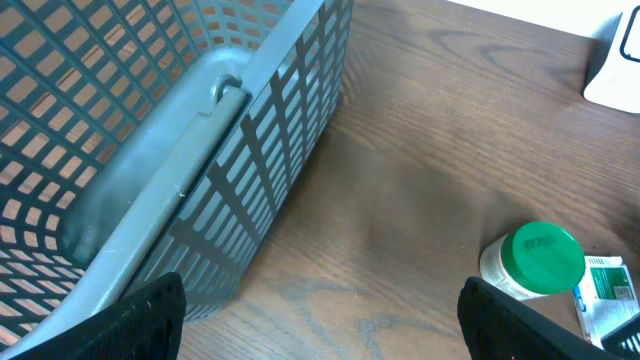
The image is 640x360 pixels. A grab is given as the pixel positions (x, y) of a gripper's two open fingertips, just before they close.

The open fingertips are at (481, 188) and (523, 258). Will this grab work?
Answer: No

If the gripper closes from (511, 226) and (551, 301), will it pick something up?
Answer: Yes

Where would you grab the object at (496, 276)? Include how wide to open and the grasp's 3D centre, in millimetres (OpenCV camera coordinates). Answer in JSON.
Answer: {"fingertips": [[506, 223], [555, 306]], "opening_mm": 87, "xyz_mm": [210, 83, 326]}

